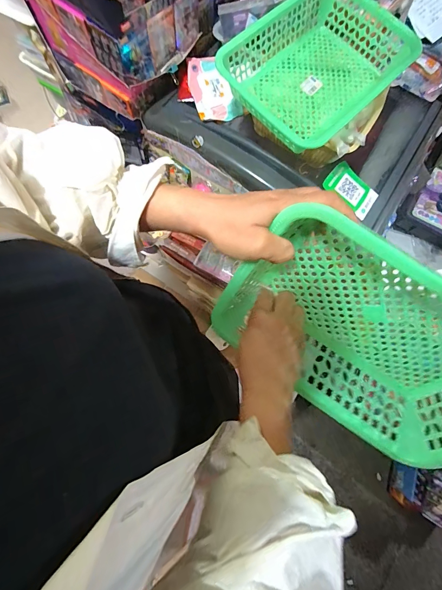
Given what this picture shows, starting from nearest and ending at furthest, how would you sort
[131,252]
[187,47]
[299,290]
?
[131,252], [299,290], [187,47]

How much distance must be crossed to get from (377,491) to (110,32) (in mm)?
1586

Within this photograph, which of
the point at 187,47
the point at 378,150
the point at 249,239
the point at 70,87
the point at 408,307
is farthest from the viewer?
the point at 378,150

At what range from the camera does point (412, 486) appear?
1121mm

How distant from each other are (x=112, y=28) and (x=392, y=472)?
1547mm

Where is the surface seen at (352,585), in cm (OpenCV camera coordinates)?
(47.7, 100.0, 124.1)

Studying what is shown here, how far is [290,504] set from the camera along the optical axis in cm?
26.5

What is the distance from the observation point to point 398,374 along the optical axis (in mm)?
407

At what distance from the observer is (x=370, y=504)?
124.8 cm

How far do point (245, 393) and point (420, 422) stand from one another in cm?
23.8

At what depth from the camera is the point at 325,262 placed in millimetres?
339

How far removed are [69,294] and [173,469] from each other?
0.456 ft

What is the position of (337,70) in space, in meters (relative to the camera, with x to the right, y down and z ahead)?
(0.221, -0.429, 0.512)

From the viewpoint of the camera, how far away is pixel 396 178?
65.1 cm

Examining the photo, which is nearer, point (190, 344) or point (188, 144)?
point (190, 344)

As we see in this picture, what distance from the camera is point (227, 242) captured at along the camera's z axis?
0.26 m

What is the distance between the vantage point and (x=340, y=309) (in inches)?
14.86

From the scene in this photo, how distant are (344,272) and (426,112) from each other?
2.190 ft

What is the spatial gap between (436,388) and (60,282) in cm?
43.3

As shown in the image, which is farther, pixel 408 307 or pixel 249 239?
pixel 408 307

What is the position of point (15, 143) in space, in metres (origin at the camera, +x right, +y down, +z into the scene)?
(-0.180, -0.138, 0.261)

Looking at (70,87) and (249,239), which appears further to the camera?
(70,87)

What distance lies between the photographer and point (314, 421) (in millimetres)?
1314
